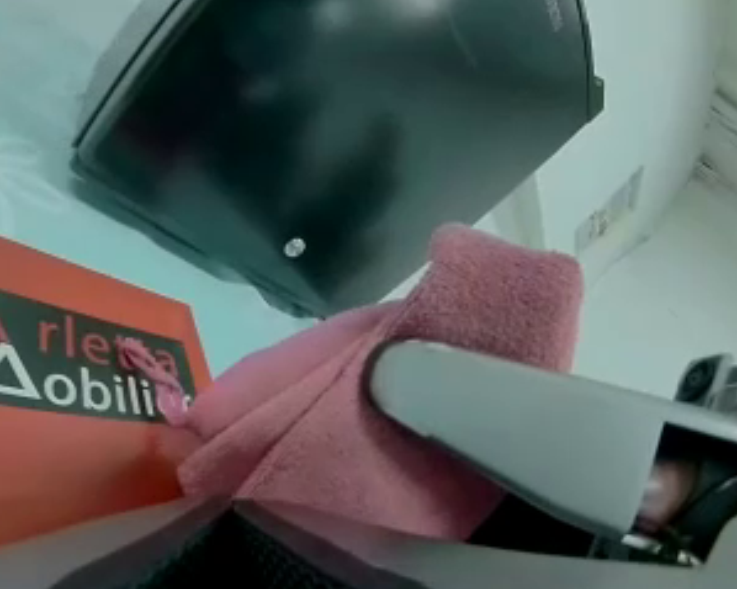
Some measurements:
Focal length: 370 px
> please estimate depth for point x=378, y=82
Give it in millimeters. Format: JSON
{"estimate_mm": 283}
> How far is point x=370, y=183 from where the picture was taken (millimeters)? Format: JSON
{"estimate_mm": 352}
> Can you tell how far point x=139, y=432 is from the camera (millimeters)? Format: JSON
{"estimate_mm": 122}
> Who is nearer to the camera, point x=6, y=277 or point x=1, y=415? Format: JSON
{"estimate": "point x=1, y=415"}
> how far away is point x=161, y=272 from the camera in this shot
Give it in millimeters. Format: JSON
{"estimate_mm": 265}
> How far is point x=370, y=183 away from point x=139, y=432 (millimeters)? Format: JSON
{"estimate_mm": 294}
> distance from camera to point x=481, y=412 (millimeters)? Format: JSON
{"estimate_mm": 86}
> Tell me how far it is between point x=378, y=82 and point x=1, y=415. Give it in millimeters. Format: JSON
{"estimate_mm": 319}
